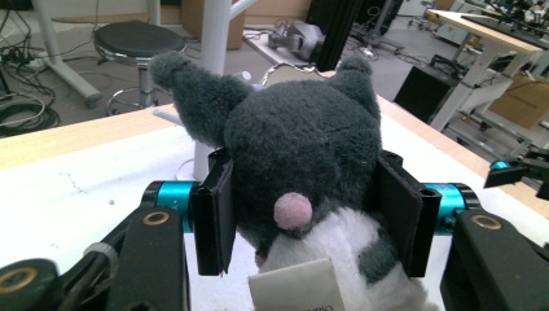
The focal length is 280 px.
> Who's closer to the camera, pixel (205, 115) or the plush toy seen at (298, 144)?
plush toy seen at (298, 144)
> please estimate depth for pixel (219, 132)
Give it in millimetres. Just the number.
98
> depth of pixel (44, 80)
Give it in millimetres. Just the number.
1443
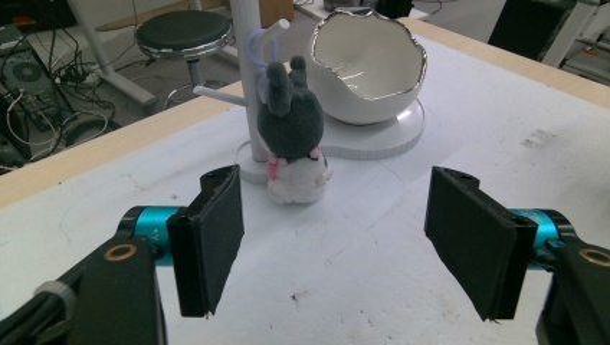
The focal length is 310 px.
> Who's closer to the camera, pixel (417, 157) or the smooth white plastic-looking stand seen at (249, 79)?
smooth white plastic-looking stand seen at (249, 79)
> please estimate depth for the plush toy seen at (291, 132)
Give it in millimetres. Just the number.
249
> depth of the glossy white bowl seen at (366, 68)
Give it in millimetres. Just the number.
388
